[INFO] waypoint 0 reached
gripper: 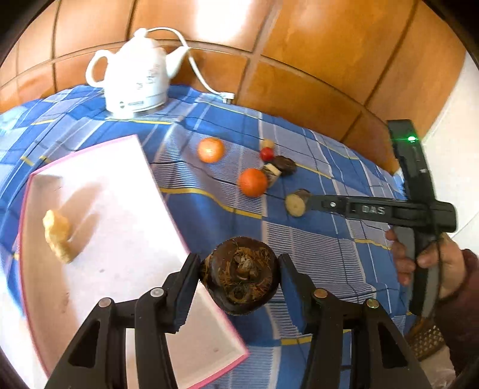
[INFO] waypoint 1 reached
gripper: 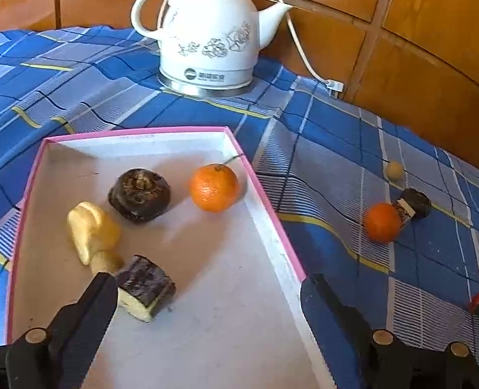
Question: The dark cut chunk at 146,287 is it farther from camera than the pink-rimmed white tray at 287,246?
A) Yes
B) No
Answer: B

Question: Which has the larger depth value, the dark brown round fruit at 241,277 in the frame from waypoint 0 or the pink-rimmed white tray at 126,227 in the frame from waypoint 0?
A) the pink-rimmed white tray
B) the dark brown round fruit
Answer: A

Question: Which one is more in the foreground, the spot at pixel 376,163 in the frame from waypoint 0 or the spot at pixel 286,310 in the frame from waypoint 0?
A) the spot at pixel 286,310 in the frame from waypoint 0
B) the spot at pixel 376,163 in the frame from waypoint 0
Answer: A

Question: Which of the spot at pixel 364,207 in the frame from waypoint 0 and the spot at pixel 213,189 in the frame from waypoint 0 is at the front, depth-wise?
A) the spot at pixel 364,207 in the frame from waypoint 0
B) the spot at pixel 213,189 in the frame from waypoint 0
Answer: A

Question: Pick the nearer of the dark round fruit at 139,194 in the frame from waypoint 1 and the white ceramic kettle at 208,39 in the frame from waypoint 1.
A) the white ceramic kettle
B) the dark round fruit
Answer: B

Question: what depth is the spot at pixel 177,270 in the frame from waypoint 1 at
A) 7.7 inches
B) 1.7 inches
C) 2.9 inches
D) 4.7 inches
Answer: A

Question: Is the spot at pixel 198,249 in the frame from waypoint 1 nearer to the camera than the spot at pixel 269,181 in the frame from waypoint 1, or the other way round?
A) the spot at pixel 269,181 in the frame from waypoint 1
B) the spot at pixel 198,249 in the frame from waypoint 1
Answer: B

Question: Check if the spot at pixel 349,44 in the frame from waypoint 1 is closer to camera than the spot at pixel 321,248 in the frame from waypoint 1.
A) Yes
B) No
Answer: B

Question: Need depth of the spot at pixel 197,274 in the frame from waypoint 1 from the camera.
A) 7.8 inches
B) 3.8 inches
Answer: A

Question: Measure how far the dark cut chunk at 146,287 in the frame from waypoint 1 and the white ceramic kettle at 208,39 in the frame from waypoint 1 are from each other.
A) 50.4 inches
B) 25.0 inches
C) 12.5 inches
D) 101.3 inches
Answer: C

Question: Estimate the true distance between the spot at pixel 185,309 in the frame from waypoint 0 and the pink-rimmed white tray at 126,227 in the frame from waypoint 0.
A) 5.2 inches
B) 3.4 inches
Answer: A

